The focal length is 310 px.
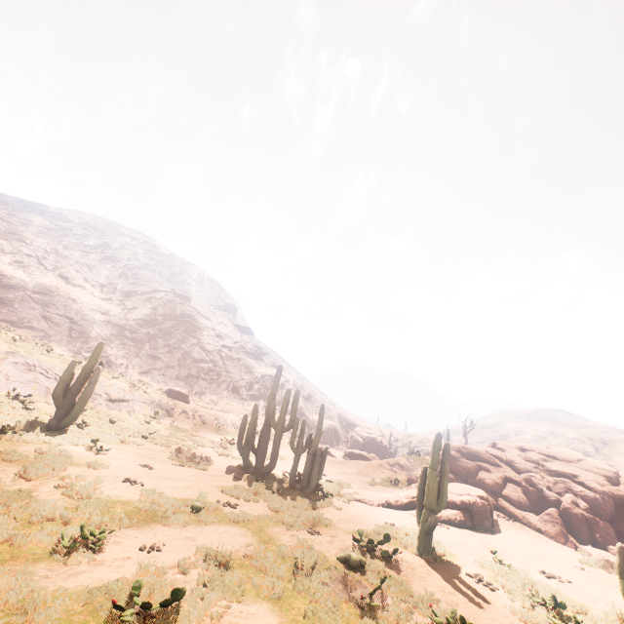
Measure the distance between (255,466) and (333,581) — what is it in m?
10.5

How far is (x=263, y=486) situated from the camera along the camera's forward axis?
13.0 metres

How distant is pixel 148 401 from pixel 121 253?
198 ft

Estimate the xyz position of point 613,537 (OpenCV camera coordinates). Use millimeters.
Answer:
(14387, 10761, 14875)

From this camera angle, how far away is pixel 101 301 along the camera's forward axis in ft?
178

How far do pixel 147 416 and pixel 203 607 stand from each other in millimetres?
21406

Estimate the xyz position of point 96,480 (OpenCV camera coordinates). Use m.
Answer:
(-5.67, 4.41, 8.19)

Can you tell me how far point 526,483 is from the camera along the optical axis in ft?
59.5

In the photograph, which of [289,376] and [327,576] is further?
[289,376]

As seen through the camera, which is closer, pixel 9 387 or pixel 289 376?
pixel 9 387

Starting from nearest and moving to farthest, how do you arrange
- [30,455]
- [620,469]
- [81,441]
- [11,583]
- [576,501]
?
[11,583] < [30,455] < [81,441] < [576,501] < [620,469]

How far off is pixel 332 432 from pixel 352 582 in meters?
42.9

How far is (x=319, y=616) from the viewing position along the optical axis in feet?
16.8

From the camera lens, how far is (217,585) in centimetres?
534

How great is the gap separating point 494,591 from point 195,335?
50296 mm

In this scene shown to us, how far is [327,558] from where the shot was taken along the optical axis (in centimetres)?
733

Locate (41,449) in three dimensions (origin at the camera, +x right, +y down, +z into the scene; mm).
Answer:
(-8191, 4177, 9445)

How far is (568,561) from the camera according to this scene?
12484mm

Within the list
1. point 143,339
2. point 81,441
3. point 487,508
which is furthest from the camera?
point 143,339

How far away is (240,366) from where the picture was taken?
5138 cm

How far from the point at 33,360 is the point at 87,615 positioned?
21.6m

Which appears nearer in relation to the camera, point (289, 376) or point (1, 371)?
point (1, 371)

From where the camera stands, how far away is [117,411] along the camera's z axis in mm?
21375
